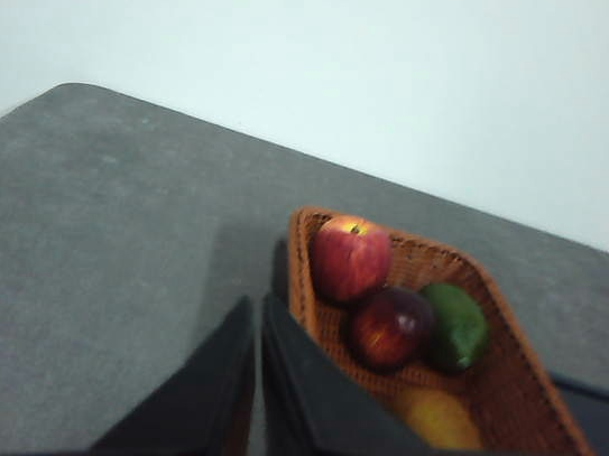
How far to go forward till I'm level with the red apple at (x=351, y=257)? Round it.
approx. 0.26 m

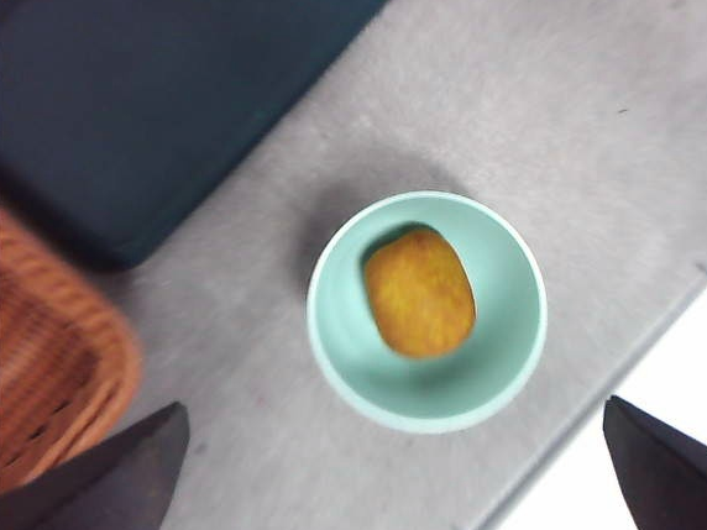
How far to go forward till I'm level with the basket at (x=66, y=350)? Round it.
approx. 0.18 m

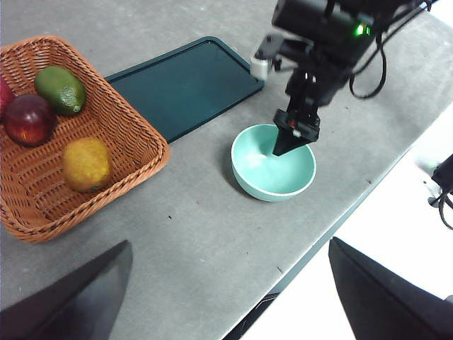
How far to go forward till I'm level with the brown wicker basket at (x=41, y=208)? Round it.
approx. 0.25 m

